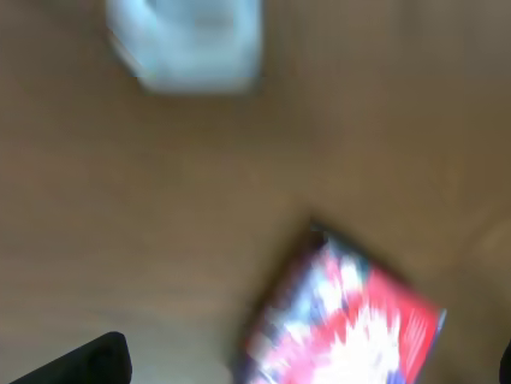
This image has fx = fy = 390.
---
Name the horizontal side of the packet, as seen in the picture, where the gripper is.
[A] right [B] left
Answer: [B]
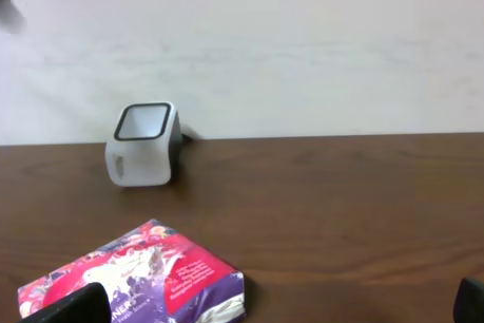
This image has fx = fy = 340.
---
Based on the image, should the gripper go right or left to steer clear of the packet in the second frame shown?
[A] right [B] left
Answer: [A]
